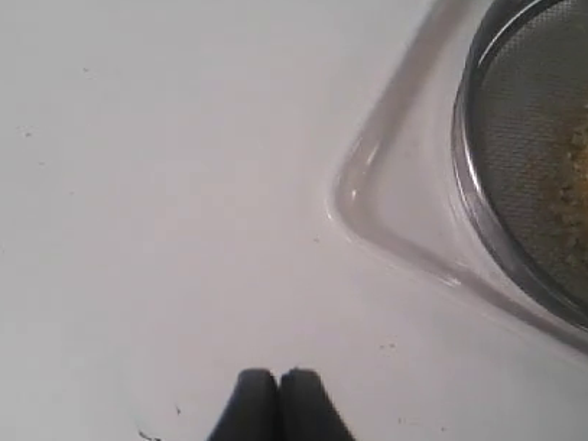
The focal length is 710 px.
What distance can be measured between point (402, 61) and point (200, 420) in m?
0.211

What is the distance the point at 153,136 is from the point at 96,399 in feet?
0.444

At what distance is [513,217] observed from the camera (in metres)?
0.356

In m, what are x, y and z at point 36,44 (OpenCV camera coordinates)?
(-0.139, -0.096, 0.384)

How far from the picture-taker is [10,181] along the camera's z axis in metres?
0.359

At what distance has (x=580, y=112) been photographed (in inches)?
14.60

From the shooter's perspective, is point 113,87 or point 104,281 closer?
point 104,281

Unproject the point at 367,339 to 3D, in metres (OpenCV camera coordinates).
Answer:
(0.035, 0.057, 0.342)

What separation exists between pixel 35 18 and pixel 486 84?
245 mm

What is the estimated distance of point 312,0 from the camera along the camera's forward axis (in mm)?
398

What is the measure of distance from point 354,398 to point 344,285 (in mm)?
54

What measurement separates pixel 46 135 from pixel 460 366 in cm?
23.8

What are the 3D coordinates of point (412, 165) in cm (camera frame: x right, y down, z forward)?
(6.1, -2.8, 36.9)

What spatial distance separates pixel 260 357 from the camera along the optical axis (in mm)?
337

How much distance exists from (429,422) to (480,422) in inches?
0.92

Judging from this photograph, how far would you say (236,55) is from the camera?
38.6 centimetres

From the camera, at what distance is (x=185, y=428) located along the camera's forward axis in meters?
0.325

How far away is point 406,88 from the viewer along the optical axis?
381mm

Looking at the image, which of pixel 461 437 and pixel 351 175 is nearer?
pixel 461 437

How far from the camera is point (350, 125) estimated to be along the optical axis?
1.230ft
